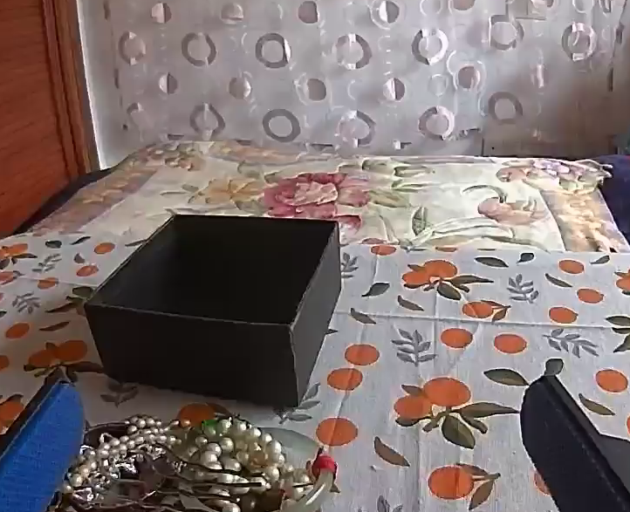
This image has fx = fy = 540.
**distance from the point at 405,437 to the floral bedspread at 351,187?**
107.6 centimetres or so.

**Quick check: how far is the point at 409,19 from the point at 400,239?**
About 127.9 centimetres, straight-line.

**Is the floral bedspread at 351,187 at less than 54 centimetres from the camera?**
No.

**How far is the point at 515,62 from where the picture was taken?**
Depth: 195.1 centimetres.

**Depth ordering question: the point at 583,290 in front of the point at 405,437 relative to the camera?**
No.

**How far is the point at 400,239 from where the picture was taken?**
106.9 centimetres or so.

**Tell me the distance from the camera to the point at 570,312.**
Depth: 34.9 centimetres.

